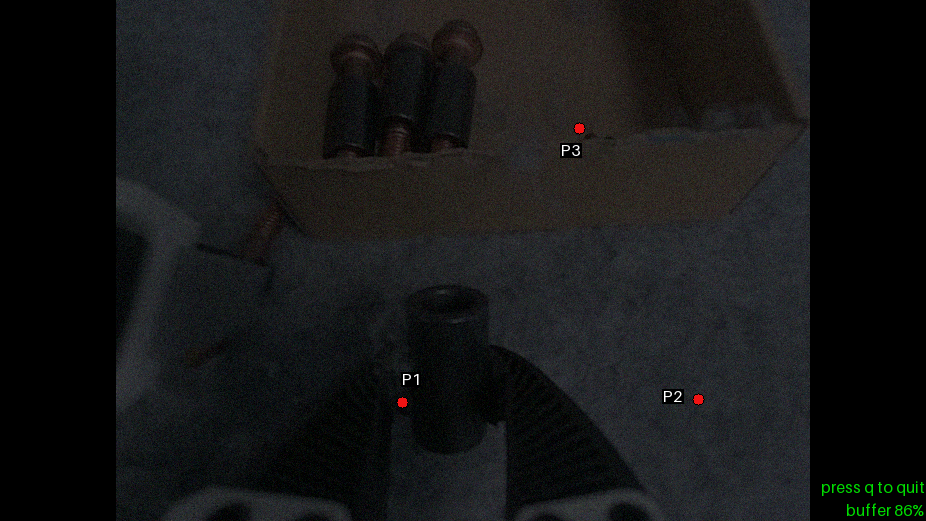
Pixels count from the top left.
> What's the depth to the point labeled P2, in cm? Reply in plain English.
The distance from the camera to the point labeled P2 is 15.2 centimeters.
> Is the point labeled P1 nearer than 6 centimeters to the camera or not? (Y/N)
N.
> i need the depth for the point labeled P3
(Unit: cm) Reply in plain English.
The estimated depth of the point labeled P3 from the camera is 20.5 centimeters.
